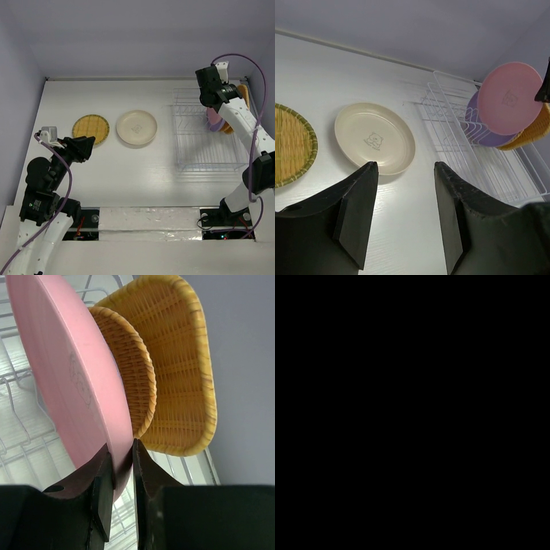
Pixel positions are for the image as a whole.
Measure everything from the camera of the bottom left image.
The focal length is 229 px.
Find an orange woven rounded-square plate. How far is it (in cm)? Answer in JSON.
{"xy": [177, 361], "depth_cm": 24.4}
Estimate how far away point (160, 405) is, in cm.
28.6
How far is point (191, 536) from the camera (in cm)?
2.9
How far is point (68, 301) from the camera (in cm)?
10.4
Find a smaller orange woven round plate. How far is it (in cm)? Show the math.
Position in the image: (128, 373)
Endpoints: (112, 310), (151, 422)
Apparent size = √((151 - 112)² + (422 - 310)²) = 119 px
Real size ≈ 13.2 cm
Distance from the camera = focal length · real size / apparent size = 229 · 13.2 / 119 = 25.4 cm
